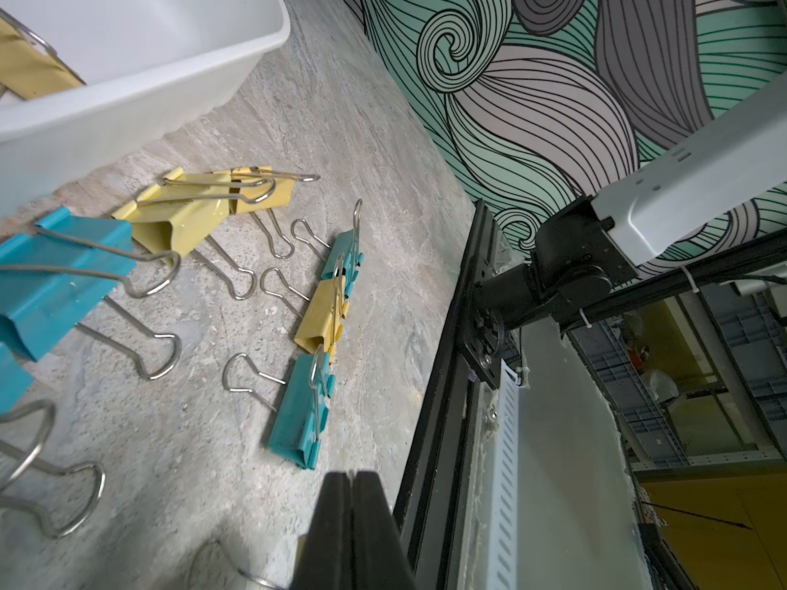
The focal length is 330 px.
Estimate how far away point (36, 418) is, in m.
0.110
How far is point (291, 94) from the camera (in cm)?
30.1
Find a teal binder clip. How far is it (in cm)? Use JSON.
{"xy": [27, 296], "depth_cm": 10.2}
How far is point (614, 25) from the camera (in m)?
0.464
